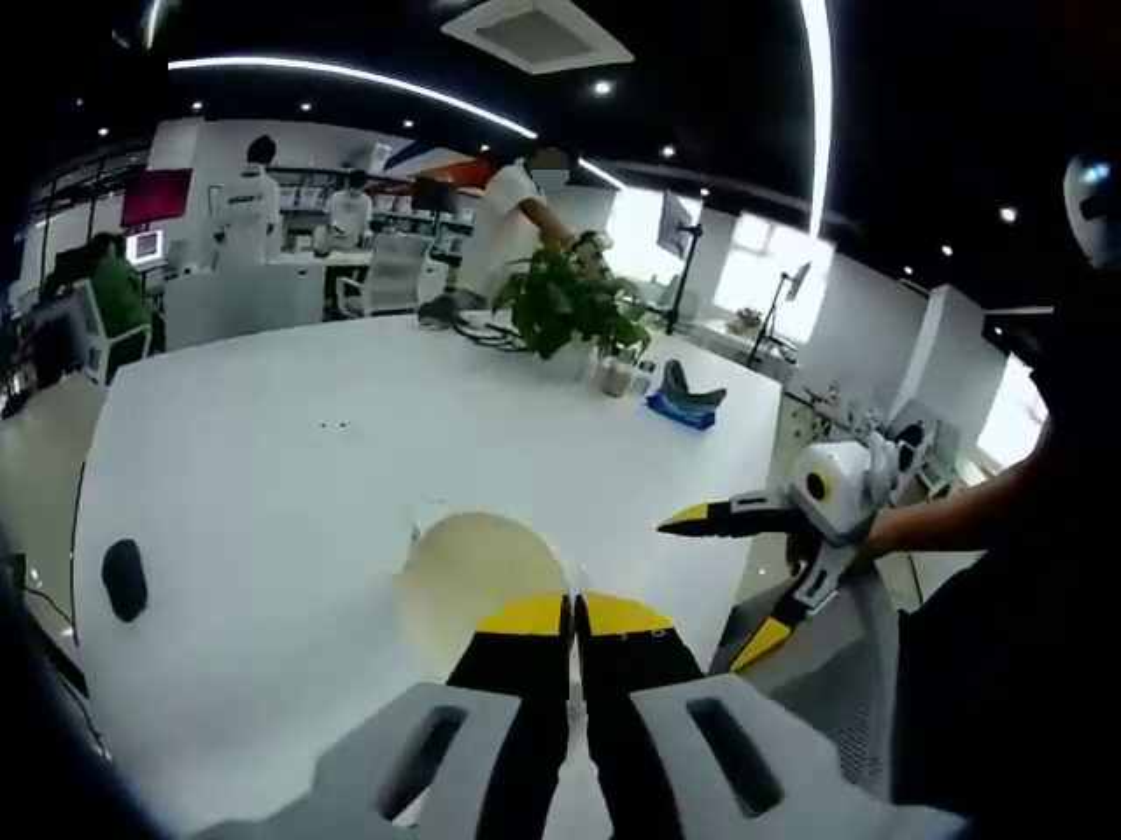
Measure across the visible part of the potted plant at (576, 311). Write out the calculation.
True span ≈ 31.4 cm
Opposite edges: (531, 259), (614, 354)
Apparent span = √((614 - 531)² + (354 - 259)²) = 126 px
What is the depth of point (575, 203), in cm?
592.6
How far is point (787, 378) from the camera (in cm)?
298.9
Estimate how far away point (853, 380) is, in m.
4.247
